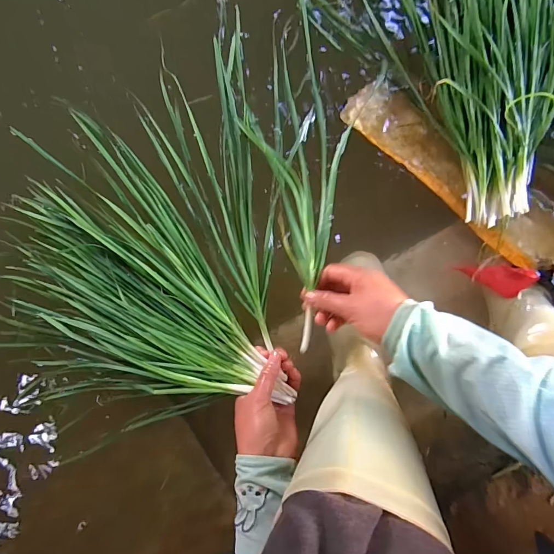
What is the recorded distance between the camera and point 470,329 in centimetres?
32.5

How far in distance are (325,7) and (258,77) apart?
0.10 meters

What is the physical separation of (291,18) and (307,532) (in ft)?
1.61

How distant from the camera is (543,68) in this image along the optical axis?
0.41 metres

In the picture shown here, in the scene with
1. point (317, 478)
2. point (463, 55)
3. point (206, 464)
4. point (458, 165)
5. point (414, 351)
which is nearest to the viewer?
point (317, 478)

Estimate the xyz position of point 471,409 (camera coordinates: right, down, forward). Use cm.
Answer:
(15.6, 10.8, 31.3)

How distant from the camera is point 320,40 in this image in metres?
0.42

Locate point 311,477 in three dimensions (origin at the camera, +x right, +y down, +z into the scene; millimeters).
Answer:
(23, 146, 268)

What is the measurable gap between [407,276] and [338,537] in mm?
357

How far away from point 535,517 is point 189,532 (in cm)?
48.2

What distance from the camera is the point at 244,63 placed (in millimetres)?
428

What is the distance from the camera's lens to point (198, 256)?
18.26 inches

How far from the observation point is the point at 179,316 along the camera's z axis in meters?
0.45

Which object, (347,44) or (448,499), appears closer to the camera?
(347,44)

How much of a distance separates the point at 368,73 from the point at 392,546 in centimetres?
44.9

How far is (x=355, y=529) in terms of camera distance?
20.9 centimetres

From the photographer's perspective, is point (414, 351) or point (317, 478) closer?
point (317, 478)

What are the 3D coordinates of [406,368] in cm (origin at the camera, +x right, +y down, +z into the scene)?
(11.0, 7.9, 32.7)

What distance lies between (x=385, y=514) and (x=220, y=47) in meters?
0.49

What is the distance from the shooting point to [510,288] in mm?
451

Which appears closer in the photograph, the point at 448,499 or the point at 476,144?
the point at 476,144

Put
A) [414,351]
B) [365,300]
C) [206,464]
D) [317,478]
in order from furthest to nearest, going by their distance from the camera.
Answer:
[206,464] → [365,300] → [414,351] → [317,478]

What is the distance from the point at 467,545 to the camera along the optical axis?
0.46 meters
